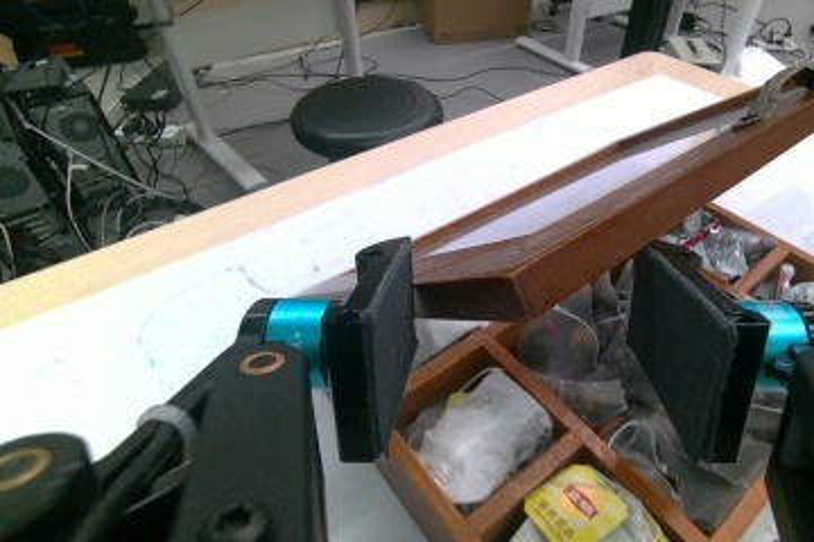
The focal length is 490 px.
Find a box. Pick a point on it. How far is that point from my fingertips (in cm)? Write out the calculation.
Where the fingertips would meet: pixel (523, 279), depth ≈ 11.2 cm
Box: pixel (487, 23), depth ≈ 254.7 cm
Forward = object depth - fingertip depth = 254.7 - 11.2 = 243.5 cm
Right of the fingertips ≈ 3.0 cm
Down from the fingertips ≈ -129.3 cm
Distance = √(forward² + right² + down²) = √(243.5² + 3.0² + (-129.3)²) = 275.7 cm
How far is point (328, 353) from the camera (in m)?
0.08
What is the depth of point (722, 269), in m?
0.28
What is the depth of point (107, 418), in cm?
25.5
